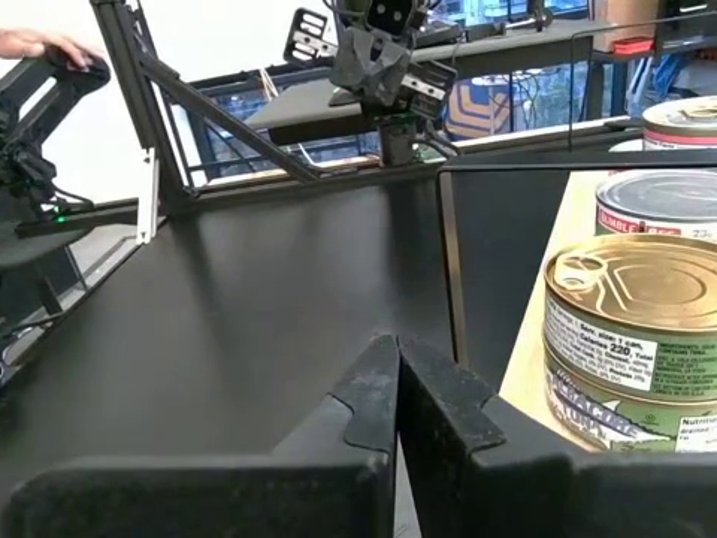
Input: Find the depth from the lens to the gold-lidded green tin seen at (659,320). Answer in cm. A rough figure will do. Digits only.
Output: 18
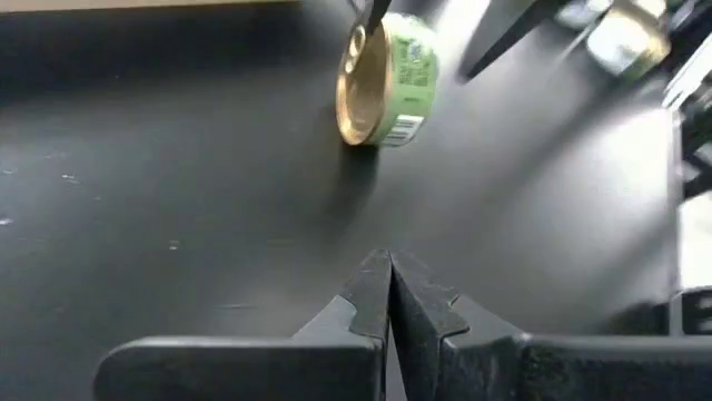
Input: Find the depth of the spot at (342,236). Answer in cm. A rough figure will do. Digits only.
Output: 23
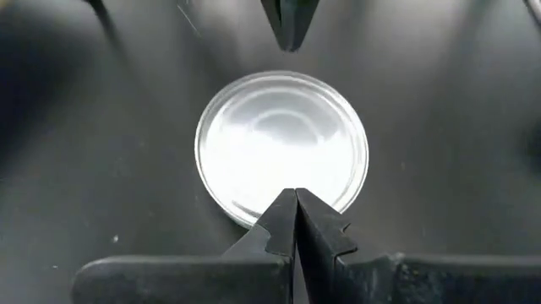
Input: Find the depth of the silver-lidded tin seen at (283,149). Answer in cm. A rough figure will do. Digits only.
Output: 13
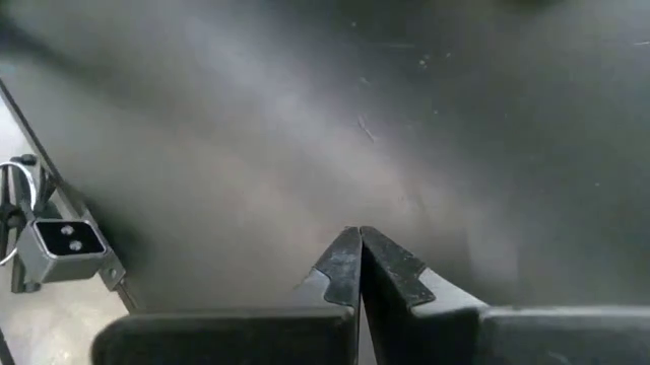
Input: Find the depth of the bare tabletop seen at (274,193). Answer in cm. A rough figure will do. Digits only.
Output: 25
